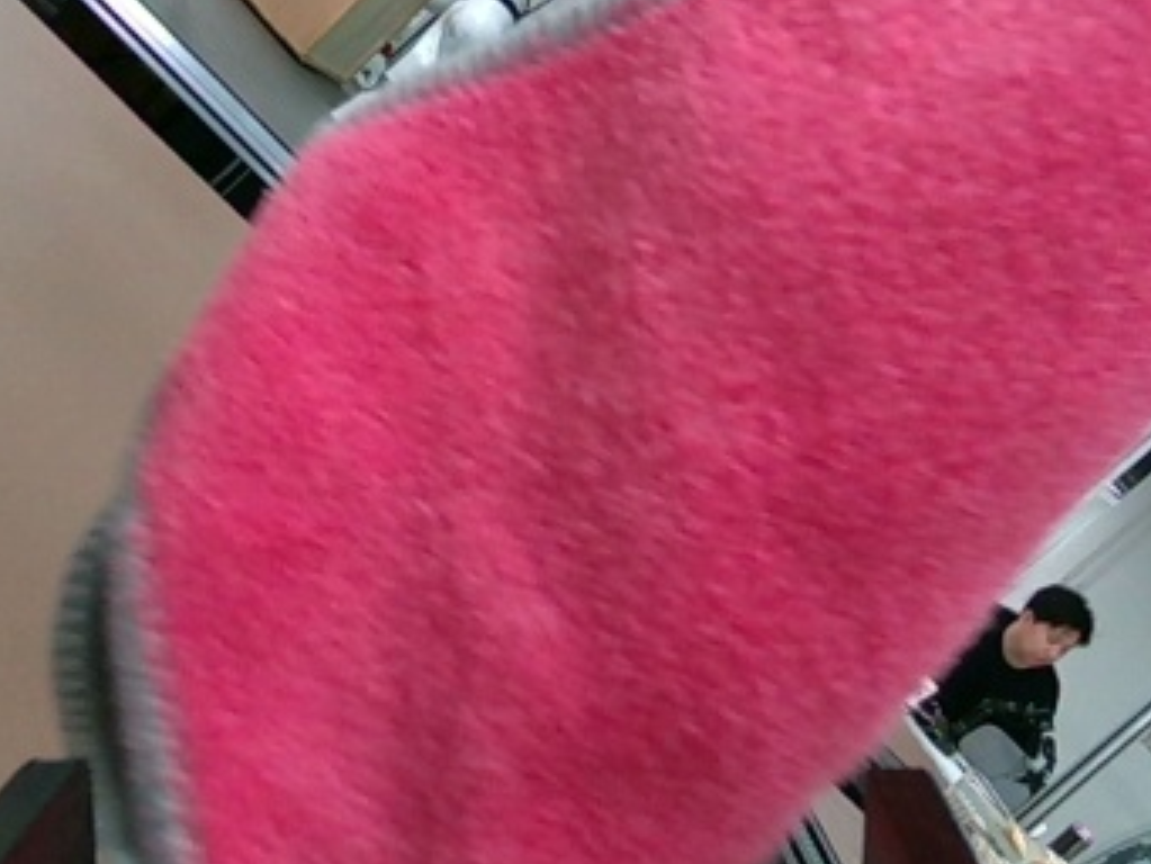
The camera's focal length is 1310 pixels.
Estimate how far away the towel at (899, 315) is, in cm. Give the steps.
Actual size ≈ 7.5 cm
Edge pixels: (565, 20), (1091, 484)
Size in the image = √((1091 - 565)² + (484 - 20)²) = 701 px
Distance from the camera = focal length × actual size / size in the image = 1310 × 7.5 / 701 = 14.0 cm
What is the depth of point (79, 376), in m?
0.829
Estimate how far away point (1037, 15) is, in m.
0.133
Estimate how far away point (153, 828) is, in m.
0.141
